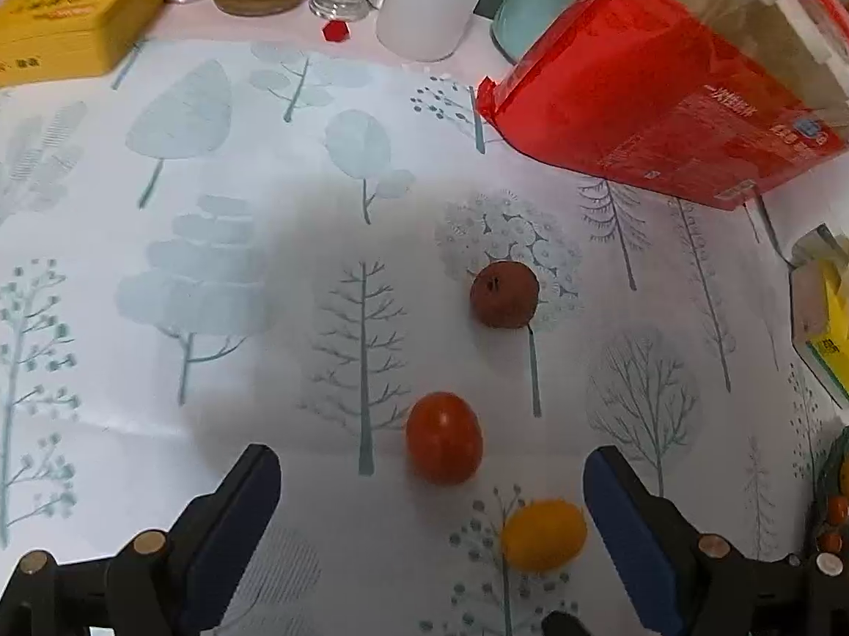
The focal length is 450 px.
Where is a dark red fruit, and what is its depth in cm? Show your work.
Pixel: (504, 295)
Opposite edges: (469, 295), (539, 295)
Apparent size = 539 - 469 = 70 px
Actual size ≈ 3.2 cm
Distance from the camera = focal length × actual size / apparent size = 450 × 3.2 / 70 = 20.6 cm
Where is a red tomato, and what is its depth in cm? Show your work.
Pixel: (444, 438)
Opposite edges: (443, 391), (443, 486)
Apparent size = 486 - 391 = 95 px
Actual size ≈ 3.7 cm
Distance from the camera = focal length × actual size / apparent size = 450 × 3.7 / 95 = 17.5 cm
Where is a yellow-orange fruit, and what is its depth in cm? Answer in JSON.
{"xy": [545, 535], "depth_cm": 16.2}
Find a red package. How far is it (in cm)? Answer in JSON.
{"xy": [664, 116], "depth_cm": 21.2}
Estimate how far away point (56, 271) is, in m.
0.16
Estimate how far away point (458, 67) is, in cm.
28.8
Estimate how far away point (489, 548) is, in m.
0.18
